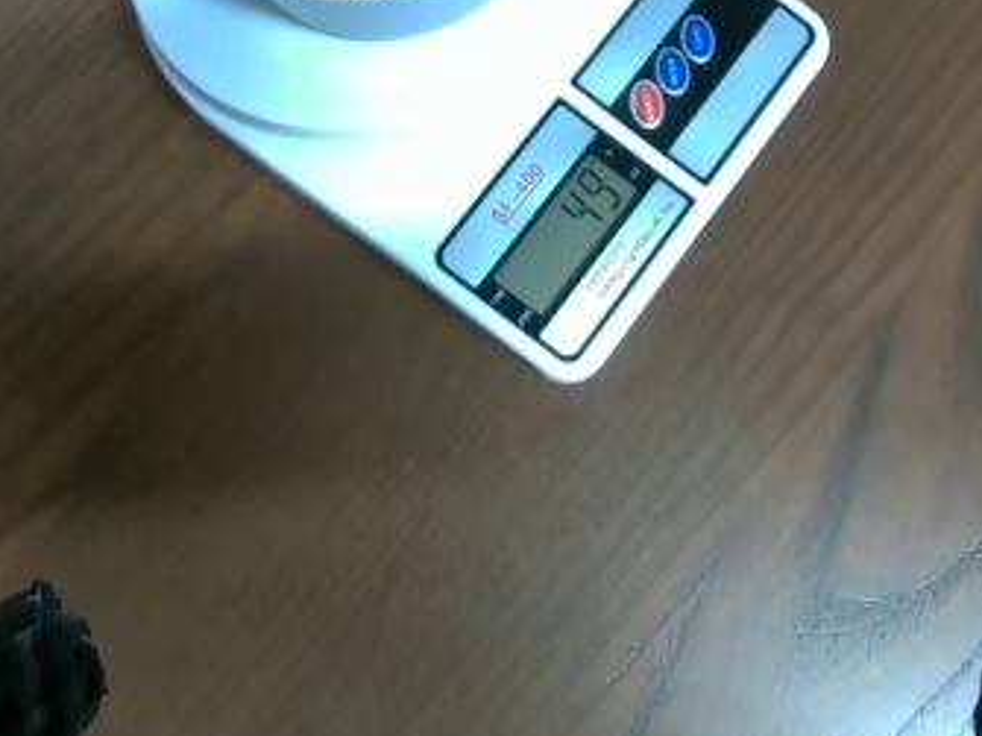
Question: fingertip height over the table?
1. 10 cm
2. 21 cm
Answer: 2

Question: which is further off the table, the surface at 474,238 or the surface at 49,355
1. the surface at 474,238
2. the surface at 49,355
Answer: 1

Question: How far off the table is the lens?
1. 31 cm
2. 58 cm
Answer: 1

